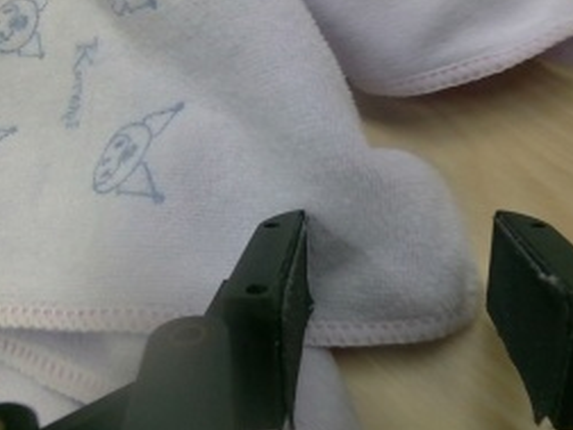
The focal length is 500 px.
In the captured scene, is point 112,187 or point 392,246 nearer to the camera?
point 392,246

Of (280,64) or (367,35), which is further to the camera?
(367,35)

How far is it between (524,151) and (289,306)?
0.095 m

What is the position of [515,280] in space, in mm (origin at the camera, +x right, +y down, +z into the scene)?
(40, 11, 81)

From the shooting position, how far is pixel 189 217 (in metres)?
0.118

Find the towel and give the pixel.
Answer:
(103, 119)

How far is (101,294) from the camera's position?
116 mm

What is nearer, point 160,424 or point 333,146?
point 160,424

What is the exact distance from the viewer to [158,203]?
0.403ft

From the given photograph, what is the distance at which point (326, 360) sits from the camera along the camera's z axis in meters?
0.098

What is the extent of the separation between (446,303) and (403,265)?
0.011 meters

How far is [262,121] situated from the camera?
116 mm

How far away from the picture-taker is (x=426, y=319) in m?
0.094

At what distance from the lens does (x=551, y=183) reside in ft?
0.421

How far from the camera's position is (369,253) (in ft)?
0.322

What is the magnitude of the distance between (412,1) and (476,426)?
0.383ft

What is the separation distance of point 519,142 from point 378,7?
58 mm

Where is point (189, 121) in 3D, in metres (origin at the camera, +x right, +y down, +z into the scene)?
(-0.024, -0.024, 0.130)
